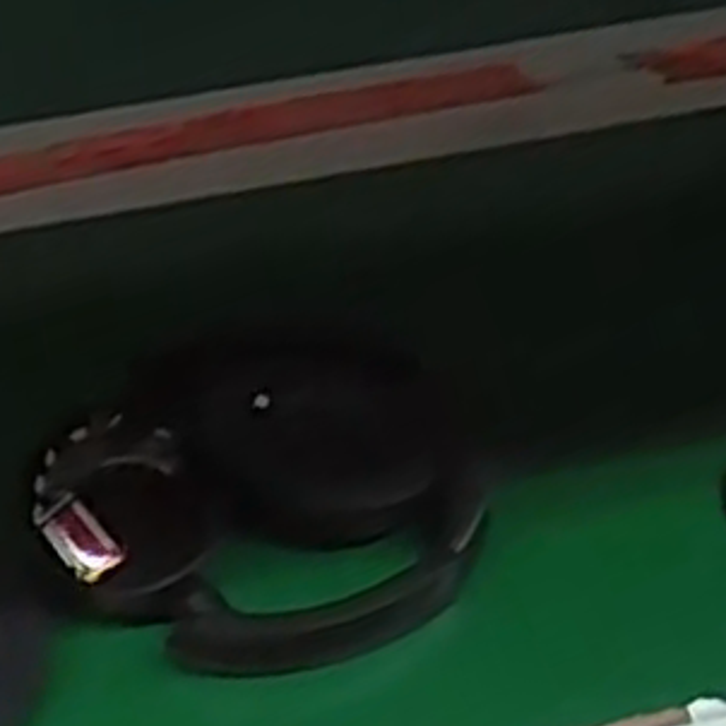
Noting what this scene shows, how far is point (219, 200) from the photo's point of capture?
72.1 centimetres

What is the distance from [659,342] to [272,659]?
12.63 inches

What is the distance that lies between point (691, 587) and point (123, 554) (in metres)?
0.210

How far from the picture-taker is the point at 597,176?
807mm

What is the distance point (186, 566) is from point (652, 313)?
1.099 feet

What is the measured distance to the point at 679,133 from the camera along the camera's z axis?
0.781m

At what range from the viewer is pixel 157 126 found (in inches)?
27.97

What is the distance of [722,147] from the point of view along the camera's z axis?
76.0 centimetres

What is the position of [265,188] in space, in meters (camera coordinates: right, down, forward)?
(-0.047, -0.083, 0.720)

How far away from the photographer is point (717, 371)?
2.253 feet

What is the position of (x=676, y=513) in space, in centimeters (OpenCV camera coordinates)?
(11.5, 5.5, 54.8)

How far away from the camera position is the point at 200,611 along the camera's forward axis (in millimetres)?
498

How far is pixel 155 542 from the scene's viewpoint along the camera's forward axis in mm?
521

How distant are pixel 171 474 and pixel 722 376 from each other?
273 mm

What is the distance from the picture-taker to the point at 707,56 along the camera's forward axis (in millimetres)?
747

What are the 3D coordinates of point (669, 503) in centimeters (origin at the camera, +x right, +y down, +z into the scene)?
(11.2, 5.2, 54.9)
